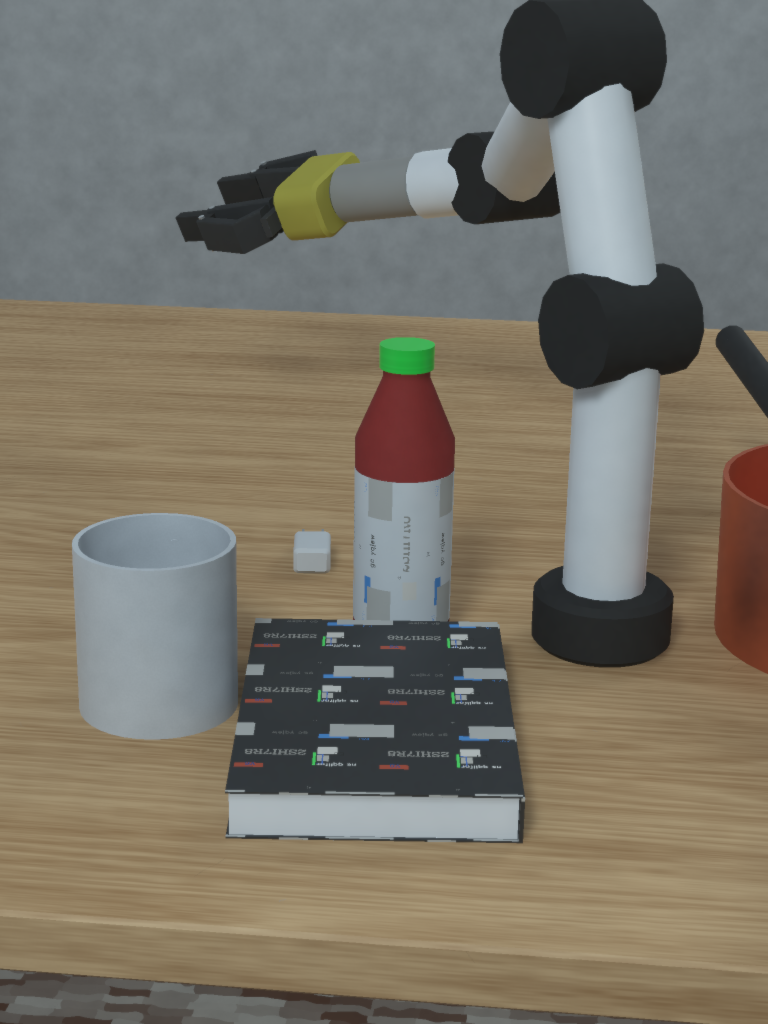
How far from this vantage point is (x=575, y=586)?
0.988 metres

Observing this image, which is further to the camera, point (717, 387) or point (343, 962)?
point (717, 387)

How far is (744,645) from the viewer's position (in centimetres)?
98.8

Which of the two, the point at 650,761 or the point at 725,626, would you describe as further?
the point at 725,626

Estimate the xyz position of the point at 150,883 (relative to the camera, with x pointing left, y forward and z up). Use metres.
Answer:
(0.101, 0.763, -0.161)

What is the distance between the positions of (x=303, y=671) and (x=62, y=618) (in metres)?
0.190

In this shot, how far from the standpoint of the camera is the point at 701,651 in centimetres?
100.4

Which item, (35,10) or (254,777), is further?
(35,10)

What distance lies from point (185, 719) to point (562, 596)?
0.752ft

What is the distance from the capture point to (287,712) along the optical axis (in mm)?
868

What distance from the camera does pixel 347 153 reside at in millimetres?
1288

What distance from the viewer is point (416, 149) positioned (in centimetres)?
409.8

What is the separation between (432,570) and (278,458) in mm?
370

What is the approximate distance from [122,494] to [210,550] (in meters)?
0.325

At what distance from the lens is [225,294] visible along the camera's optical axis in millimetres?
4180

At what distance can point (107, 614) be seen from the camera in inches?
34.33

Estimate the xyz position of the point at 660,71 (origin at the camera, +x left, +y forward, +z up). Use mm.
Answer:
(-147, 935, 234)
